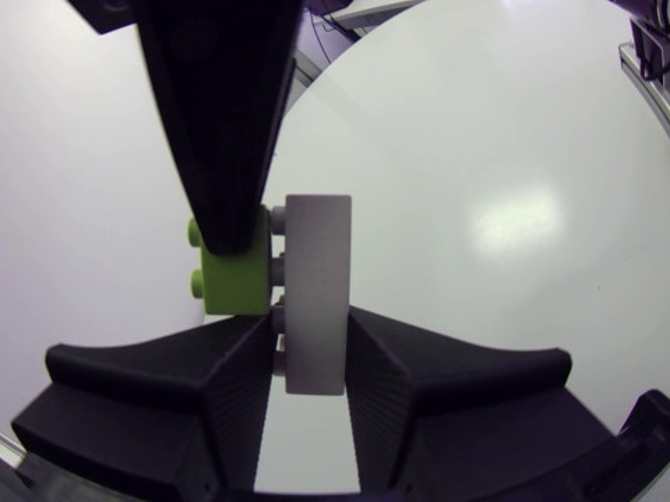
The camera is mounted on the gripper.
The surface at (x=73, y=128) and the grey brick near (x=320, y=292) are 74.8 cm apart.
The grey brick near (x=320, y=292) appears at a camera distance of 10.4 cm.
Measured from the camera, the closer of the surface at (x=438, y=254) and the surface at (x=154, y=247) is the surface at (x=438, y=254).
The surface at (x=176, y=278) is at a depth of 65.1 cm.
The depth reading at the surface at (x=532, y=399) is 4.6 cm.
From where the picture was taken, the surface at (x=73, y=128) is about 49.0 cm away.
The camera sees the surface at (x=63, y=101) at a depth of 46.6 cm.
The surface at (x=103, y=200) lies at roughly 54.2 cm from the camera.
